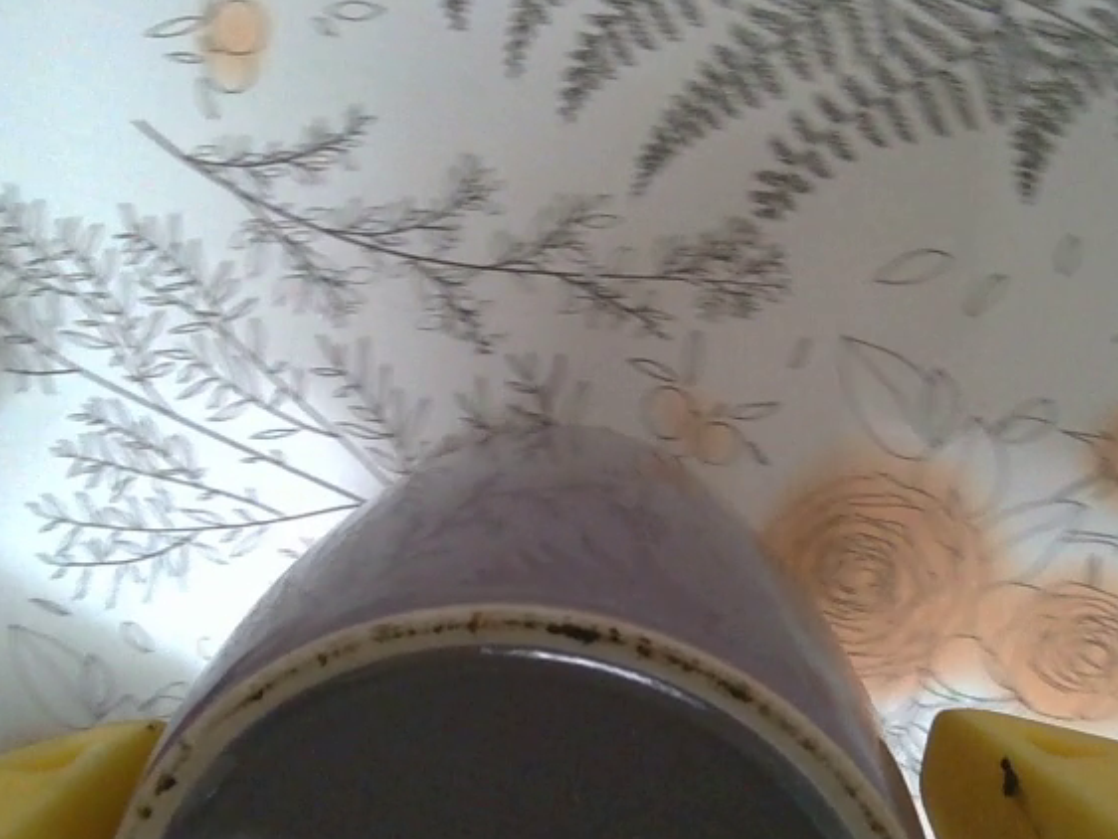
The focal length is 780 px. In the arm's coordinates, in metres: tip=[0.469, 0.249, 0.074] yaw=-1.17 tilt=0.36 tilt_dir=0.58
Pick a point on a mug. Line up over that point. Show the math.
Mug: at (534, 700)
Going straight down, the gripper lands at: (552, 752)
Offset right in the picture ≈ 0.000 m
Offset up in the picture ≈ 0.017 m
Picture right, in the arm's axes = (cos(yaw), sin(yaw)) = (cos(-1.17), sin(-1.17)) = (0.390, -0.921)
Picture up, in the arm's axes = (-sin(yaw), cos(yaw)) = (0.921, 0.390)
Move = offset right · picture right + offset up · picture up = 0.000 · (0.390, -0.921) + 0.017 · (0.921, 0.390) = (0.016, 0.007) m
Target = tip + move = (0.469, 0.249) + (0.016, 0.007) = (0.485, 0.256) m
Length of the move = √(0.016² + 0.007²) = 0.017 m
Already lined up (within 0.02 m)? 0.017 < 0.02, so yes
